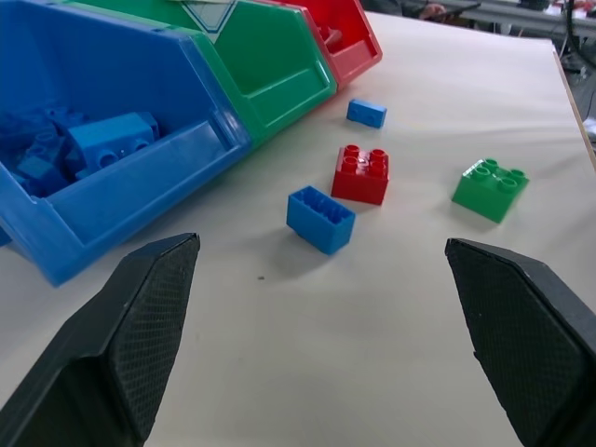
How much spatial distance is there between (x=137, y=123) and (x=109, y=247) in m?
0.06

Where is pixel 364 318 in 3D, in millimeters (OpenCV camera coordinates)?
(28, 39, 153)

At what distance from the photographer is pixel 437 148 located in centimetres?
27.7

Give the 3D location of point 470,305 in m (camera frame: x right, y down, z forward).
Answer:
(0.043, 0.020, 0.090)

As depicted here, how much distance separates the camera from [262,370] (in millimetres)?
130

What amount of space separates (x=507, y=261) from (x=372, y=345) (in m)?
0.08

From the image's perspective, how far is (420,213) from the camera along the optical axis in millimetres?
215

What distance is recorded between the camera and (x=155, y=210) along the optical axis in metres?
0.15

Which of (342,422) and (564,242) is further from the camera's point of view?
(564,242)

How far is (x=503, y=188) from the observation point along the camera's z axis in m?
0.20

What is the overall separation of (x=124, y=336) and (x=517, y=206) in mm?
238

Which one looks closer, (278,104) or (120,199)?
(120,199)

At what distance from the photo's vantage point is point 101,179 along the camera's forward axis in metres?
0.14

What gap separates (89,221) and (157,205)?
0.03m

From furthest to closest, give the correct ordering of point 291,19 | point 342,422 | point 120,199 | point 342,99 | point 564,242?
point 342,99
point 291,19
point 564,242
point 120,199
point 342,422

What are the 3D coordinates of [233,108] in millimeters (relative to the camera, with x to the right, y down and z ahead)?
(-34, -61, 191)

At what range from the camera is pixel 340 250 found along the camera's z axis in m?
0.18

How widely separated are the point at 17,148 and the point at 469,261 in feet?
0.81

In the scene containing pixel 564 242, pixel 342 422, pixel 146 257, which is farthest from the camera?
pixel 564 242

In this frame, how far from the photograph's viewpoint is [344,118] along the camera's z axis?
0.30m

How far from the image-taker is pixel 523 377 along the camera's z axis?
69 millimetres

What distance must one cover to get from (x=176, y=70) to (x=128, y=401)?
166 millimetres

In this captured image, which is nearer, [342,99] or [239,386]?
[239,386]
